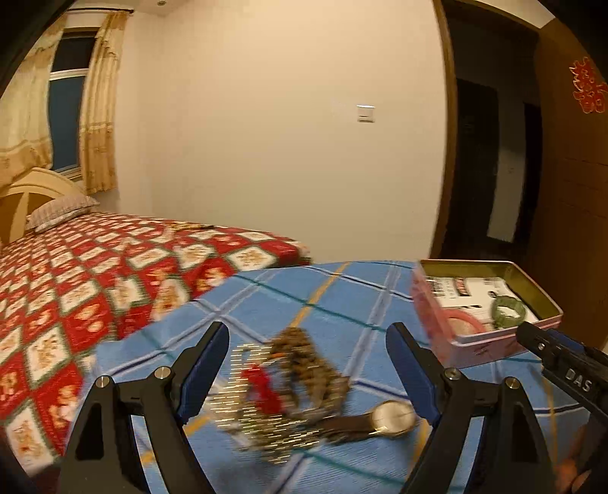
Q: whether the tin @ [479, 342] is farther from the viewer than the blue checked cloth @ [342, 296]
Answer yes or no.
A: no
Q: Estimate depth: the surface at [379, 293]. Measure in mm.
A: 304 mm
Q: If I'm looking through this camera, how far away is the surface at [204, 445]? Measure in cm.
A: 11.6 cm
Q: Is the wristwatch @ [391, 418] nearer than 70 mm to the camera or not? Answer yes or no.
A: no
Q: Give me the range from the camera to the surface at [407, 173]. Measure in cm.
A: 111.0 cm
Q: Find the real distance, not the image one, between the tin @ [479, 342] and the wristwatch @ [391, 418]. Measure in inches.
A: 4.4 in
